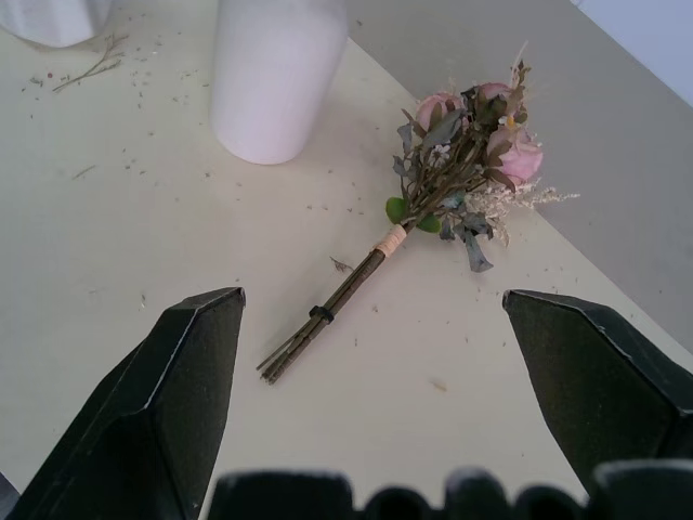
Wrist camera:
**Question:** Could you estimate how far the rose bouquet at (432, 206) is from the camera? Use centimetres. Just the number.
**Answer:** 31.6

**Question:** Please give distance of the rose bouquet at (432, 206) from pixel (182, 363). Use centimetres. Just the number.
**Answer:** 27.1

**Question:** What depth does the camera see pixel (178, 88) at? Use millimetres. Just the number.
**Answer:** 324

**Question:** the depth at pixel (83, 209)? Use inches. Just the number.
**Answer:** 10.2

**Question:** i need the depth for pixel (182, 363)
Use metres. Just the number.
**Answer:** 0.067

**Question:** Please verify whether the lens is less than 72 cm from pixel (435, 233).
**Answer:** yes

